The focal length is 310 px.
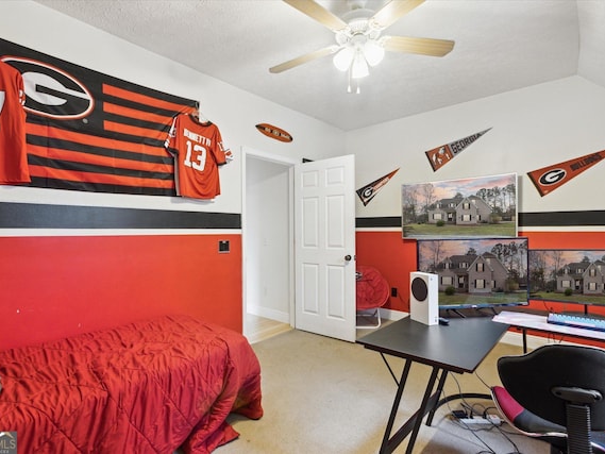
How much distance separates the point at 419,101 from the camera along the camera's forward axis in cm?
368

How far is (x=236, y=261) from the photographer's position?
10.5 ft

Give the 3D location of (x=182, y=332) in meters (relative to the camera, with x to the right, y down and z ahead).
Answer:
(-0.84, 0.74, 2.12)

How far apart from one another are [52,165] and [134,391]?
5.23ft

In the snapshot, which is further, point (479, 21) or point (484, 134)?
point (484, 134)

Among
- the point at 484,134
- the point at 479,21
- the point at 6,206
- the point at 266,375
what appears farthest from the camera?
the point at 484,134

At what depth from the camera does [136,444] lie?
4.92 ft

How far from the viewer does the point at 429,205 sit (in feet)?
12.8

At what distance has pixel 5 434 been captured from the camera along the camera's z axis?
1178 mm

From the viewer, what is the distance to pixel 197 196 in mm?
2790

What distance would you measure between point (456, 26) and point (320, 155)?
226 centimetres

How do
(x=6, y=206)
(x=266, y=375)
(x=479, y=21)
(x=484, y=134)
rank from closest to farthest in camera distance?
1. (x=6, y=206)
2. (x=479, y=21)
3. (x=266, y=375)
4. (x=484, y=134)

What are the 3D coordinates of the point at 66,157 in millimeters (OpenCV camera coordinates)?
(-1650, -483, 2085)

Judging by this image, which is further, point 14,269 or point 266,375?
point 266,375

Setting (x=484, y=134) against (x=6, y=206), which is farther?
(x=484, y=134)

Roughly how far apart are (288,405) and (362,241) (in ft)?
8.87

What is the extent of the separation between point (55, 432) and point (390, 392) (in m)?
2.12

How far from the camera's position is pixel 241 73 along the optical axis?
294 cm

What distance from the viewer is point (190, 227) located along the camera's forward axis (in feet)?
9.24

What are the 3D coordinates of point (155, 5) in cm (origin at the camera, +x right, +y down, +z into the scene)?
(-98, -147, 202)

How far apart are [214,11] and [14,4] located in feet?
4.11

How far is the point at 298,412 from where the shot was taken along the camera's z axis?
2.18 metres

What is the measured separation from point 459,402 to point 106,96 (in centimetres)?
350
